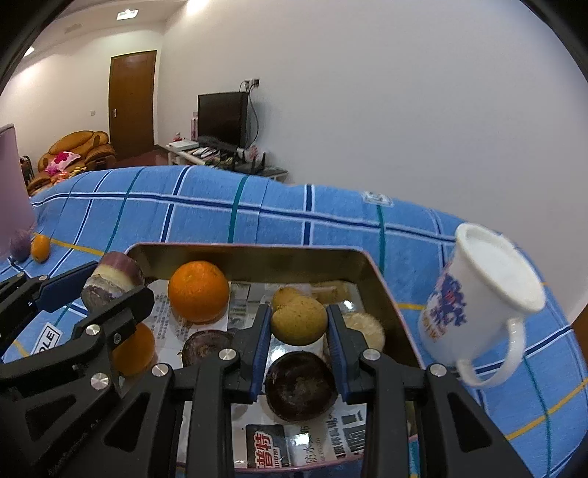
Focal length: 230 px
How wide is the yellowish round fruit from the gripper's point of view? Report lengths in centimetres. 2.8 centimetres
What is the true 3D distance from the white mug located at (488, 294) to the yellowish round fruit located at (298, 320)? Report lengths in centimetres. 11.9 centimetres
